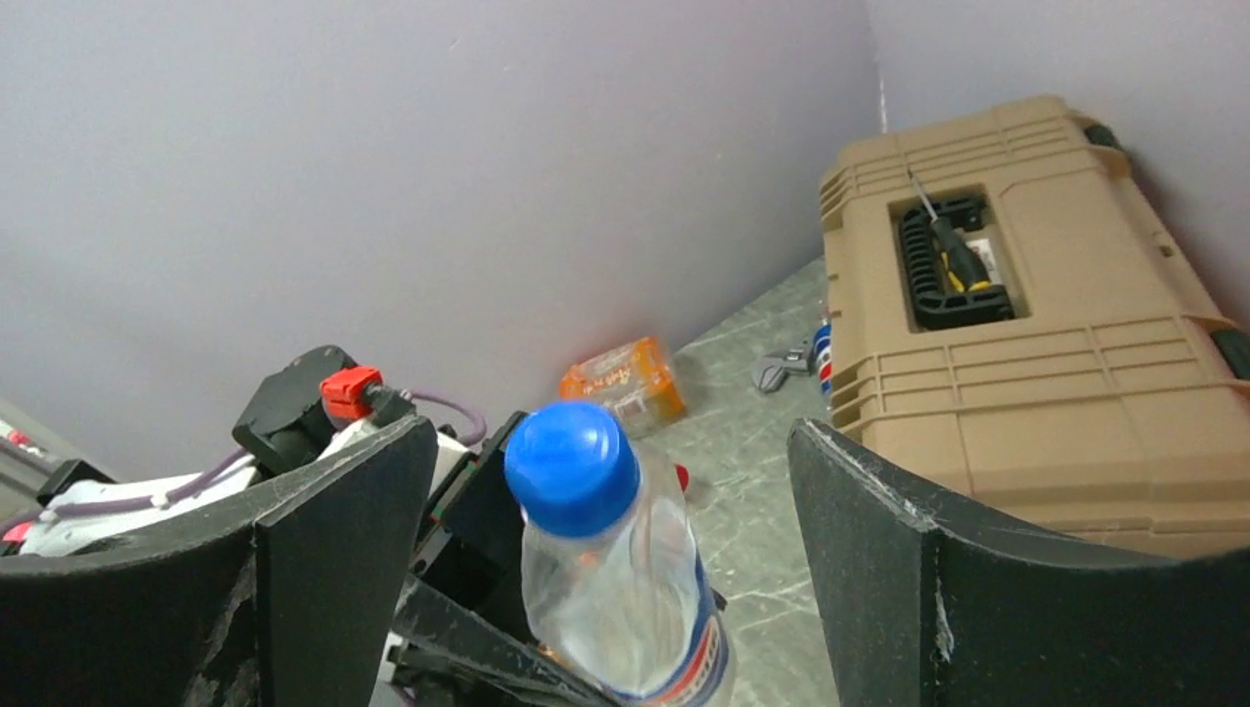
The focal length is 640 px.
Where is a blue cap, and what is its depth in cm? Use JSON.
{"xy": [571, 463], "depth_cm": 14.6}
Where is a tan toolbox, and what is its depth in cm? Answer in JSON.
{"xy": [1044, 389], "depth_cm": 39.2}
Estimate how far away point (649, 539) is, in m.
0.170
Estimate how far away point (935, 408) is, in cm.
41.0
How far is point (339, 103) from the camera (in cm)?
58.5
